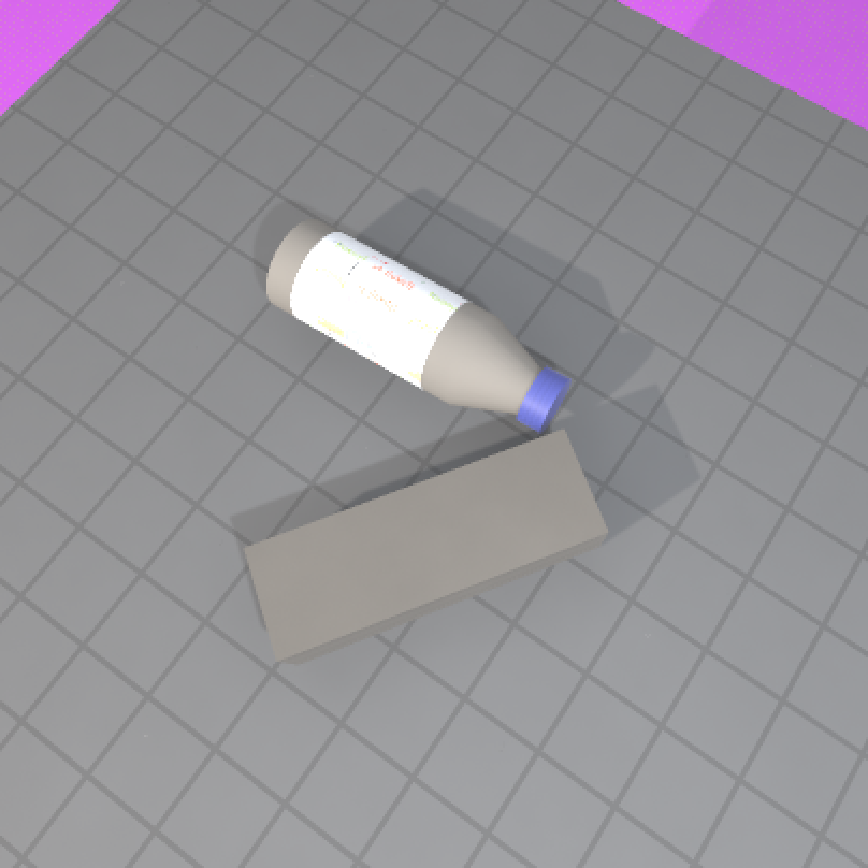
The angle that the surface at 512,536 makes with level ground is 0°.
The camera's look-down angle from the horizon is 72°.
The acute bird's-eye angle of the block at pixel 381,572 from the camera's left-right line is 20°.
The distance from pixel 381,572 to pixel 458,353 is 0.105 m.
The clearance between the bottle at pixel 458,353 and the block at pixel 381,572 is 0.006 m.
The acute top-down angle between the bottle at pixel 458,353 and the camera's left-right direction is 32°.
